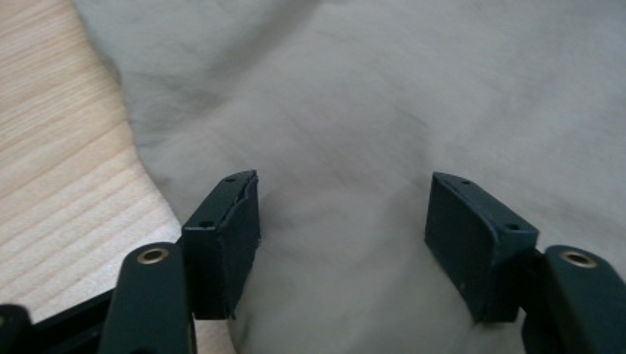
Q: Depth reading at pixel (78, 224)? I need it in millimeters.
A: approximately 109 millimetres
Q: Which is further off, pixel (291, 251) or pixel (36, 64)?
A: pixel (36, 64)
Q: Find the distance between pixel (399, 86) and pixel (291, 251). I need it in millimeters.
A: approximately 71 millimetres
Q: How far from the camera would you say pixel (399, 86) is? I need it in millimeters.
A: approximately 118 millimetres
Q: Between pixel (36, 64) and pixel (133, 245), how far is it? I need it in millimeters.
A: approximately 100 millimetres
